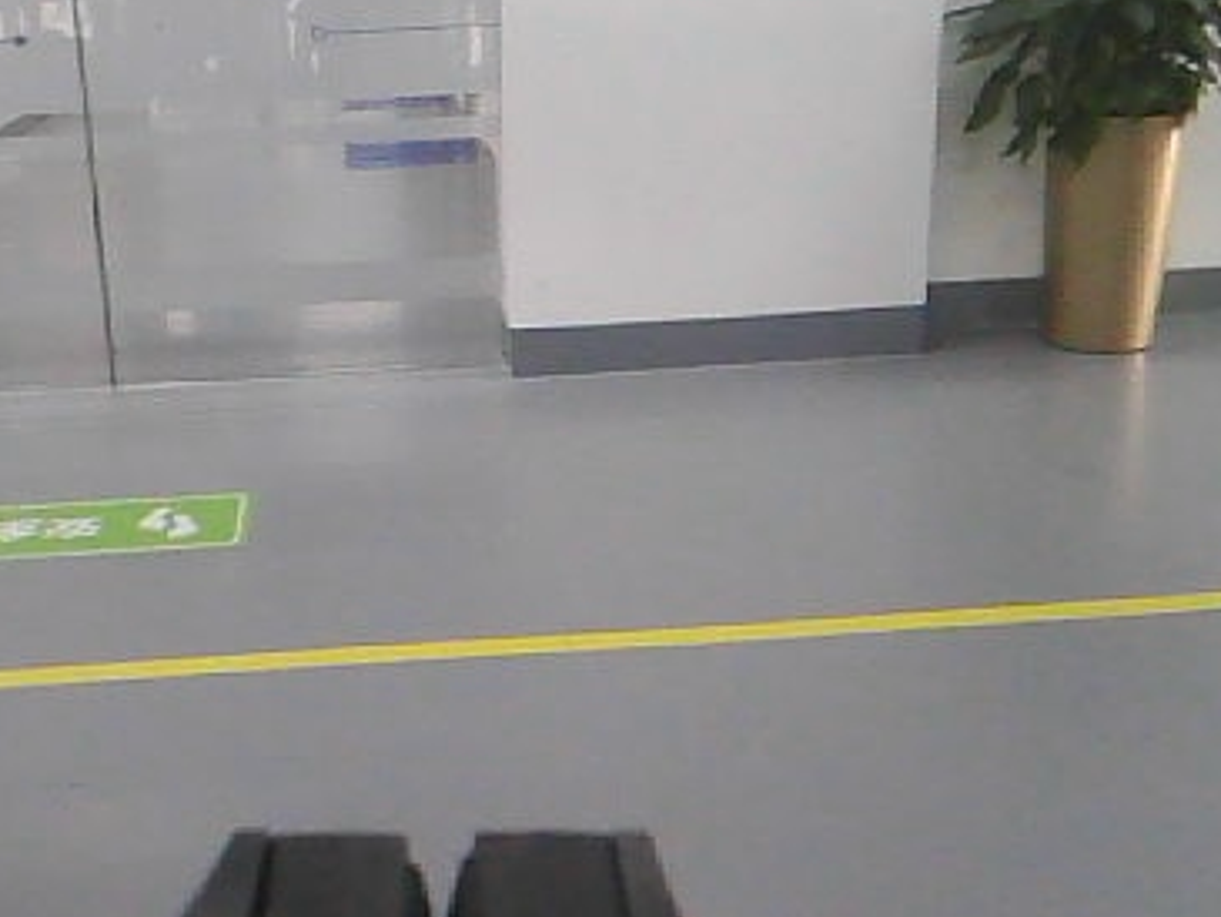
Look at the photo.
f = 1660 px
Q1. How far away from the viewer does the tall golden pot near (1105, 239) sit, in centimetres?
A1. About 358.8 centimetres.

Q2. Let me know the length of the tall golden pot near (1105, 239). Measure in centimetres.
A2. Around 48.9 centimetres long.

